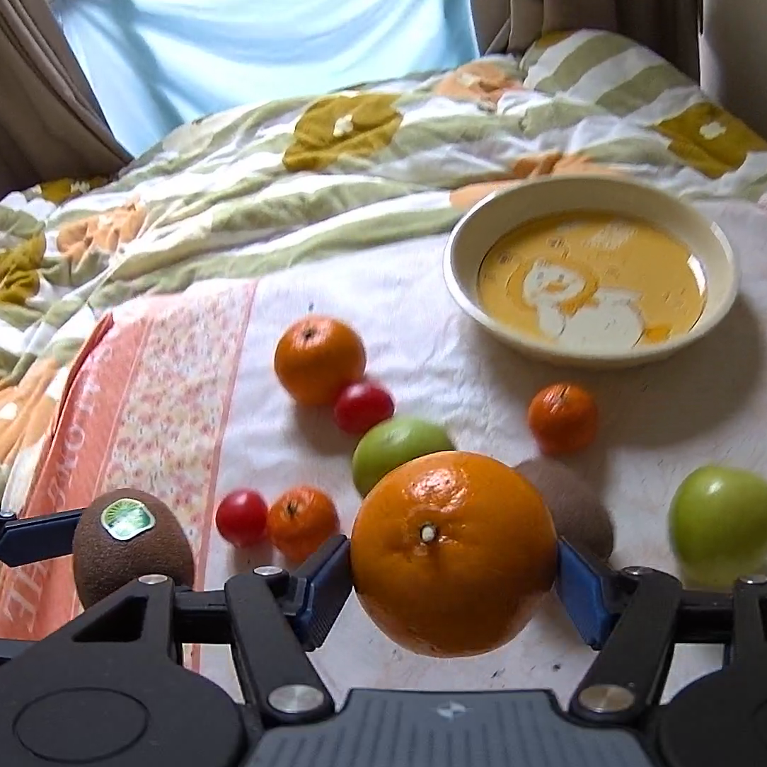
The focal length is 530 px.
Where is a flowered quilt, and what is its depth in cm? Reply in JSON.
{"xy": [194, 198], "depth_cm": 88.8}
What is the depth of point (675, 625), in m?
0.08
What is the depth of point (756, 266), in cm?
33.4
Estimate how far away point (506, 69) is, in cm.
102.2
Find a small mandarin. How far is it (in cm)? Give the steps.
Pixel: (562, 417)
Opposite edges: (553, 385), (574, 455)
Size in pixels = √((574 − 553)² + (455 − 385)²) = 73 px
Actual size ≈ 3.7 cm
Depth = focal length × actual size ÷ size in pixels = 530 × 3.7 ÷ 73 = 26.9 cm
